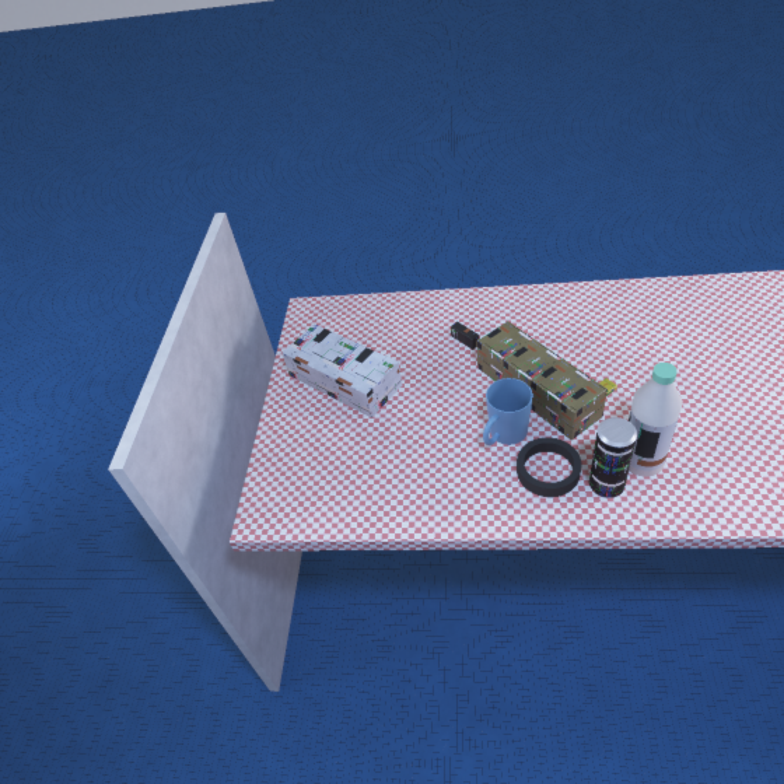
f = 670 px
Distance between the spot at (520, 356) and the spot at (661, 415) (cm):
27.7
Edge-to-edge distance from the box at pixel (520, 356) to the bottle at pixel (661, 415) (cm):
6.6
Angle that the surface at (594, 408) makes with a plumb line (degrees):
1
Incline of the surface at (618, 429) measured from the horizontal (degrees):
0
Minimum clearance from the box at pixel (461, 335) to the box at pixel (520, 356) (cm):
4.2
